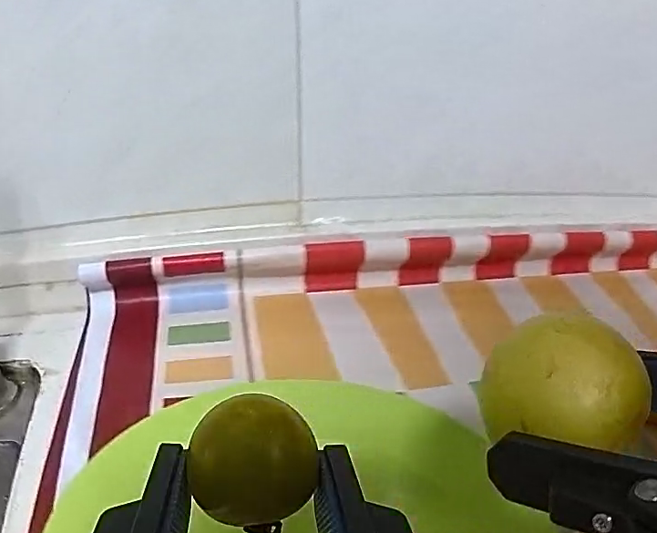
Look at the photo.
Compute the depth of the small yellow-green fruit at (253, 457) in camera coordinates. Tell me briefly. I'd estimate 10.4 centimeters.
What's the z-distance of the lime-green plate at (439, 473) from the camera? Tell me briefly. Estimated at 24.8 centimeters.
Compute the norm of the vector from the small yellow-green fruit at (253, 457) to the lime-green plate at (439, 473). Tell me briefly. Straight line: 17.0 centimeters.
